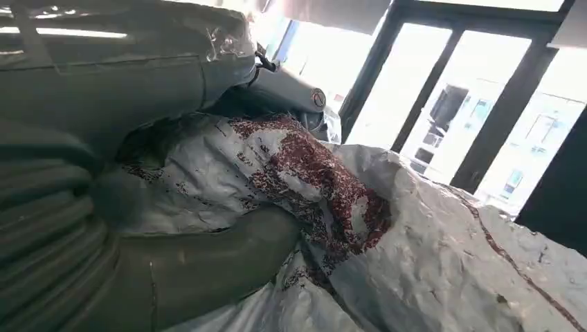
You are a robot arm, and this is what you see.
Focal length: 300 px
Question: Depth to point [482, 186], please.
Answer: Around 1.49m.

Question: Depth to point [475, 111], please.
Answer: Around 1.55m.

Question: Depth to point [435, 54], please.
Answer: Around 1.71m.

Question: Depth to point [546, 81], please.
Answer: Around 1.38m.

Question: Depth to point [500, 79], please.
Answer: Around 1.50m.

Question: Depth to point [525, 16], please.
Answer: Around 1.45m.

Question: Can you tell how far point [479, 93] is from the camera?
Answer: Around 1.55m.

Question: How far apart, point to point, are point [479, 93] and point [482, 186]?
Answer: Around 0.49m.

